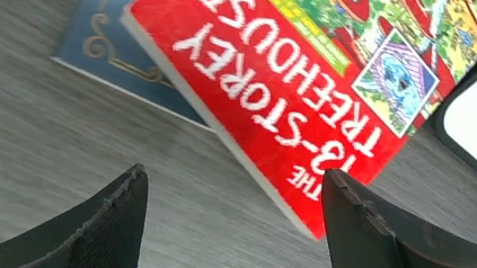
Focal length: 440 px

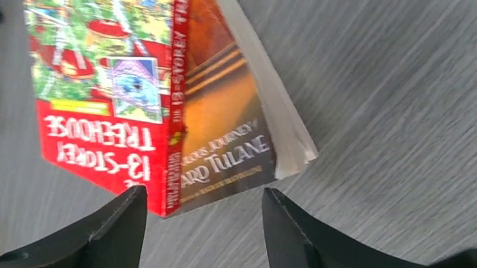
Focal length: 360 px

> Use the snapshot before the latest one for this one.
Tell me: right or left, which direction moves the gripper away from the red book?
left
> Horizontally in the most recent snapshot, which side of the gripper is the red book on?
left
